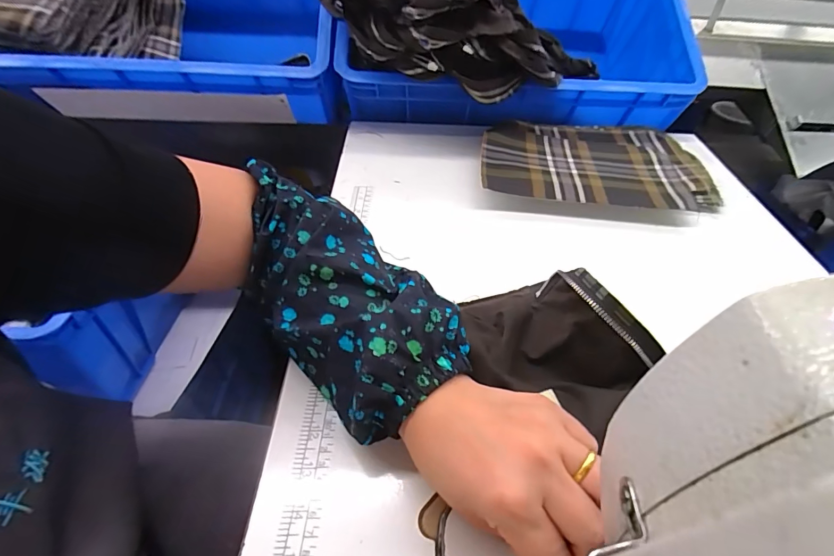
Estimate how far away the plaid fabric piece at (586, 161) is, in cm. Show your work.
Endpoints: (480, 158), (711, 176)
Actual size ≈ 31.0 cm
Apparent size = √((711 - 480)² + (176 - 158)²) = 232 px
Focal length ≈ 410 px
Distance = focal length · actual size / apparent size = 410 · 31.0 / 232 = 54.8 cm
